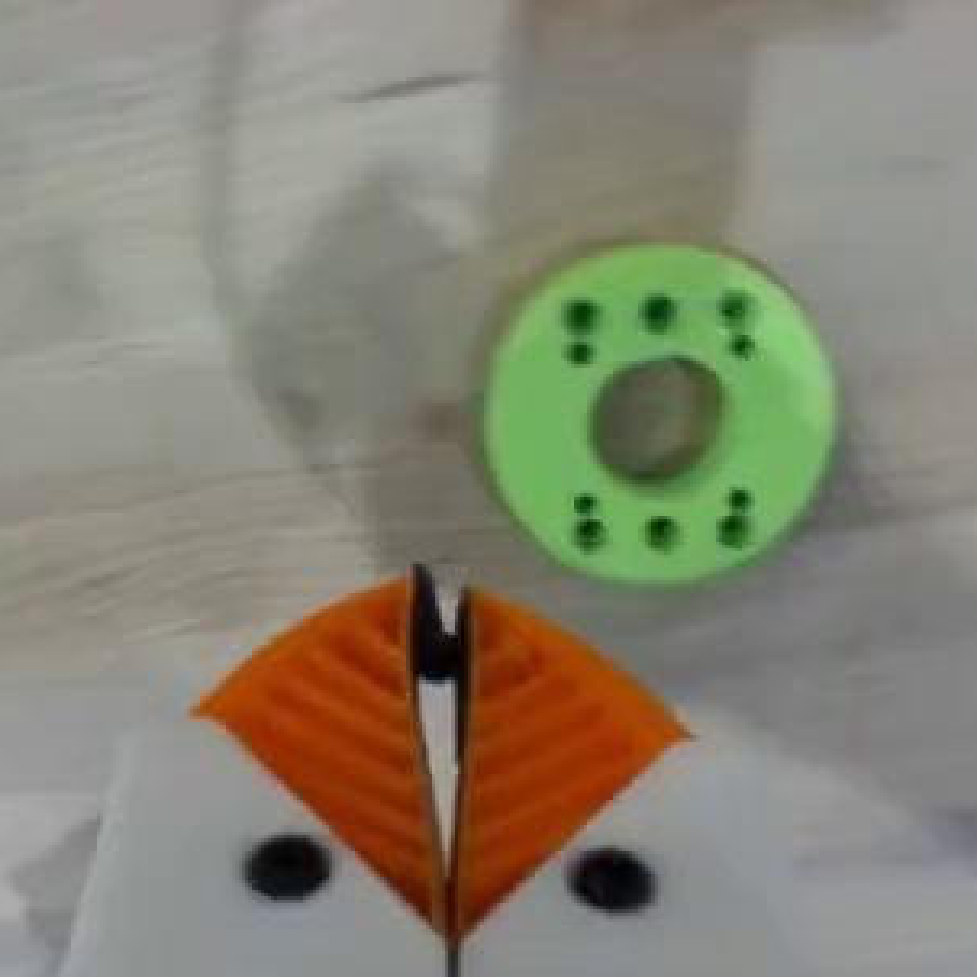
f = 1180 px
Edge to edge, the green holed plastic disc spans 0.089 m.
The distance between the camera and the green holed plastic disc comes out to 0.297 m.
